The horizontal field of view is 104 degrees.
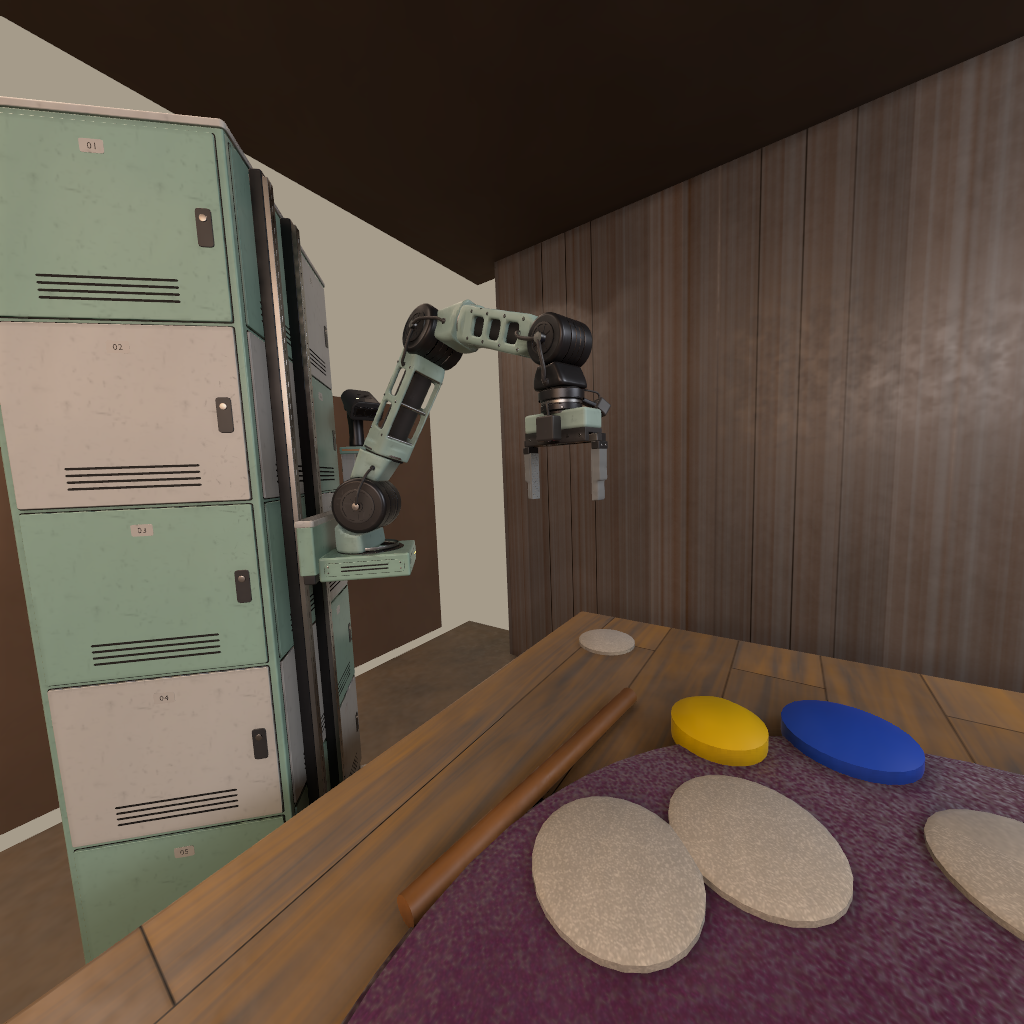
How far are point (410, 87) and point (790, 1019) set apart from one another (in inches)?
77.54

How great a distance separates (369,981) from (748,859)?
1.081ft

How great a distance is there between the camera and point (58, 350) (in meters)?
0.625

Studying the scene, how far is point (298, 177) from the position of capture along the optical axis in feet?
5.125

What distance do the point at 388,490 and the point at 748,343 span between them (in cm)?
156.1

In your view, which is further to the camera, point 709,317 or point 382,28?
point 709,317

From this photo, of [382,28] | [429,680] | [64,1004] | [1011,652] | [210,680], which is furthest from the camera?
[429,680]

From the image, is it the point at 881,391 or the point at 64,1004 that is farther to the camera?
the point at 881,391

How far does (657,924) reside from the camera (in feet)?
1.006

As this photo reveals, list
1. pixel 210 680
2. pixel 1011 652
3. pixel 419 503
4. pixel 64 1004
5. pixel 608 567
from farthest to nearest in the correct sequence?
1. pixel 419 503
2. pixel 608 567
3. pixel 1011 652
4. pixel 210 680
5. pixel 64 1004

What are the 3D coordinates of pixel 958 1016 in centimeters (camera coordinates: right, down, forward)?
(29.1, 32.9, 25.6)

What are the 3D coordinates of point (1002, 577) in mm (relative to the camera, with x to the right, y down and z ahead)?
(1577, 211, 1265)

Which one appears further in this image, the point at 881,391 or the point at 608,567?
the point at 608,567

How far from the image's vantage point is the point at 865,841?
0.376 m

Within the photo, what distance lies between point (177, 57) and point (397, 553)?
1.562 meters

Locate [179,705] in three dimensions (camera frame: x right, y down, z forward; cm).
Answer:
(-59.5, 34.6, 70.4)

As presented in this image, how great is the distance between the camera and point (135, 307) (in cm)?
63.8

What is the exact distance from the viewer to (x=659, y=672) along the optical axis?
73.7cm

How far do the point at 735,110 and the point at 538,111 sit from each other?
673mm

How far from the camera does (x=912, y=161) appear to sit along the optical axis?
4.215 ft

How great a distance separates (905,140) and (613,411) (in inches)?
49.24

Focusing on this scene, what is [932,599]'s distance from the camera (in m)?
1.362

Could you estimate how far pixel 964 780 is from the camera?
1.452 feet
